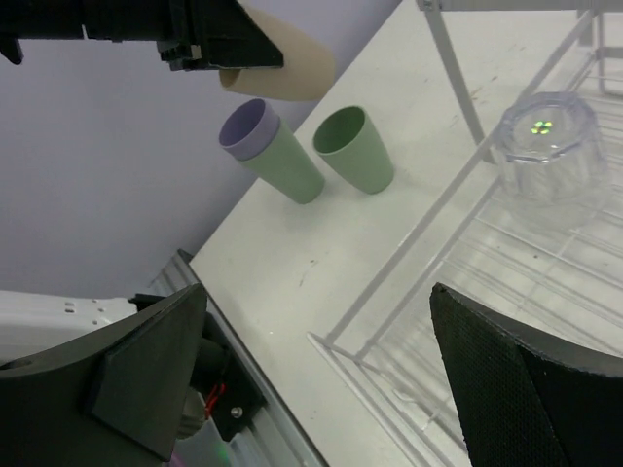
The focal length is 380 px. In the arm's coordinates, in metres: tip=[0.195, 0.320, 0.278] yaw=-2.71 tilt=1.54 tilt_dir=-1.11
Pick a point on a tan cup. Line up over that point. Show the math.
Tan cup: pixel (306, 77)
Going straight down, the gripper lands at: (492, 417)
Error right in the image: about -0.051 m
Error up in the image: about 0.277 m
Image right, in the arm's axes = (cos(yaw), sin(yaw)) = (cos(-2.71), sin(-2.71)) = (-0.908, -0.418)
Image up, in the arm's axes = (-sin(yaw), cos(yaw)) = (0.418, -0.908)
Move = error right * image right + error up * image up = -0.051 * (-0.908, -0.418) + 0.277 * (0.418, -0.908) = (0.162, -0.230) m
Goal = tip + move = (0.195, 0.320) + (0.162, -0.230) = (0.357, 0.090) m
Distance to move = sqrt(0.162^2 + (-0.230)^2) = 0.281 m
Lined up to begin with (within 0.02 m)? 0.281 >= 0.02, so no
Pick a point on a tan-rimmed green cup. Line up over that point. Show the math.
Tan-rimmed green cup: pixel (343, 155)
Going straight down, the gripper lands at: (492, 417)
Error right in the image: about -0.073 m
Error up in the image: about 0.279 m
Image right, in the arm's axes = (cos(yaw), sin(yaw)) = (cos(-2.71), sin(-2.71)) = (-0.908, -0.418)
Image up, in the arm's axes = (-sin(yaw), cos(yaw)) = (0.418, -0.908)
Move = error right * image right + error up * image up = -0.073 * (-0.908, -0.418) + 0.279 * (0.418, -0.908) = (0.183, -0.223) m
Goal = tip + move = (0.195, 0.320) + (0.183, -0.223) = (0.378, 0.097) m
Distance to move = sqrt(0.183^2 + (-0.223)^2) = 0.288 m
Lined up to begin with (within 0.02 m)? 0.288 >= 0.02, so no
